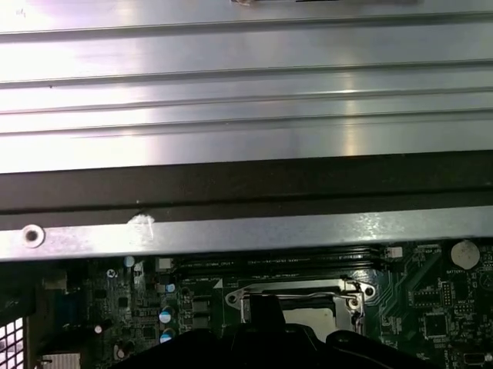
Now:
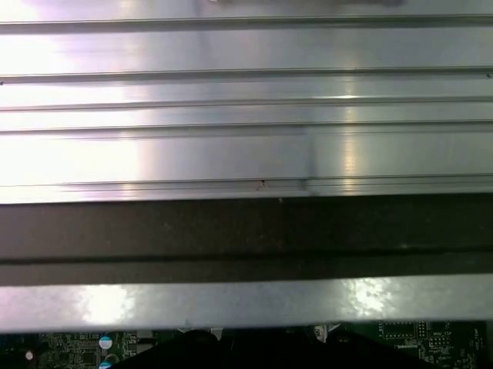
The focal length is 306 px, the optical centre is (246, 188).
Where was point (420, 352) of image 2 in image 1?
[447, 318]
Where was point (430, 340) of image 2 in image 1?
[456, 308]
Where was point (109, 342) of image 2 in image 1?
[168, 316]
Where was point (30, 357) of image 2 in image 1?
[99, 330]
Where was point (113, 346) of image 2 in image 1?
[171, 320]
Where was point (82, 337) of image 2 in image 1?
[141, 314]
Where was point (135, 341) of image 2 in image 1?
[190, 316]
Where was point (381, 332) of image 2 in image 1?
[411, 302]
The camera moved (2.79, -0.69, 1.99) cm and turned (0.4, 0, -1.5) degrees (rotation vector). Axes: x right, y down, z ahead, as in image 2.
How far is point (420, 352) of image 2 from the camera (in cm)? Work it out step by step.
Same point in image 1: (447, 318)
Lens distortion: small
Corrected for the turn = (447, 318) rotated by (-0.4, 0, 1.5) degrees = (444, 326)
Parallax in y = 326 - 352 = -26 px
Pixels from centre = 326 - 188 = 138 px
Depth = (focal length * move down - pixels from centre * move ahead) / parallax = (306 * (-0.69) - 138 * 1.99) / (-26) = (-211.14 - 274.62) / (-26) = -485.76 / (-26) = 18.7 cm
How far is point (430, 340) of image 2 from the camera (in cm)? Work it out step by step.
Same point in image 1: (456, 308)
Lens distortion: small
Corrected for the turn = (456, 308) rotated by (-0.4, 0, 1.5) degrees = (453, 316)
Parallax in y = 316 - 340 = -24 px
Pixels from centre = 316 - 188 = 128 px
Depth = (focal length * move down - pixels from centre * move ahead) / parallax = (306 * (-0.69) - 128 * 1.99) / (-24) = (-211.14 - 254.72) / (-24) = -465.86 / (-24) = 19.4 cm
